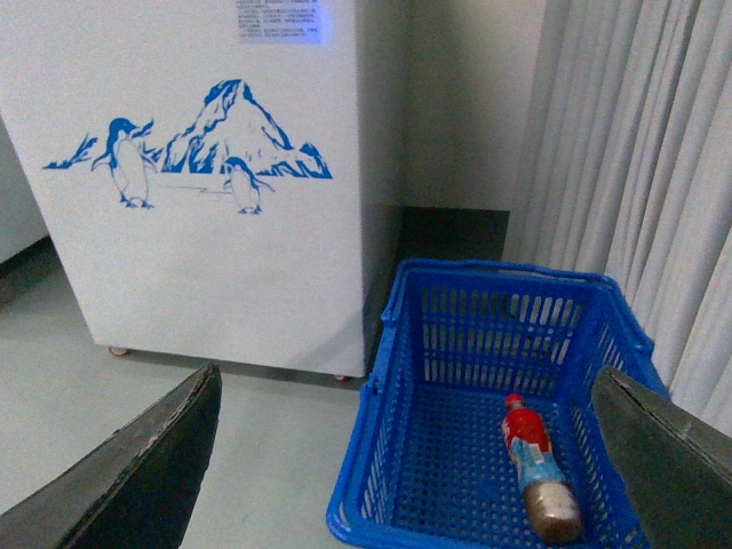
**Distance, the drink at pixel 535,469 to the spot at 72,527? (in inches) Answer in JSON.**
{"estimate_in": 25.4}

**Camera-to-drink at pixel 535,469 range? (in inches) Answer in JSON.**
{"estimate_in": 23.8}

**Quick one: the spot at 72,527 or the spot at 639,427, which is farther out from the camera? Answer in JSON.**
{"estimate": "spot at 639,427"}

